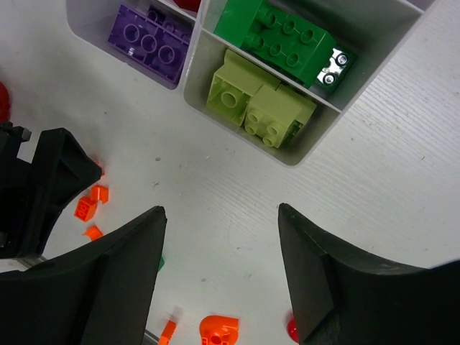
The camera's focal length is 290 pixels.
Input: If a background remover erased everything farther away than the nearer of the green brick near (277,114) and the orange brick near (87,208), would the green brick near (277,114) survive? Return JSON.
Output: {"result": "yes"}
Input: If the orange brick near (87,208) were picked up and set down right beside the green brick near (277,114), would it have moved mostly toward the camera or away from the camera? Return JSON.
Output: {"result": "toward the camera"}
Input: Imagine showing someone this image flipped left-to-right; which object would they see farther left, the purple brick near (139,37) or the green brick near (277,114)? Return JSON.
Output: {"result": "the green brick"}
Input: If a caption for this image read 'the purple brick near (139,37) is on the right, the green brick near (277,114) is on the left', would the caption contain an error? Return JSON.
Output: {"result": "yes"}
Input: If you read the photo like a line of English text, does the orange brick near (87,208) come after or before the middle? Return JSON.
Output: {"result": "before"}
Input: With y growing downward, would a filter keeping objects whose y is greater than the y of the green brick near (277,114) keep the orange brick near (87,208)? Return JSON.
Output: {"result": "yes"}
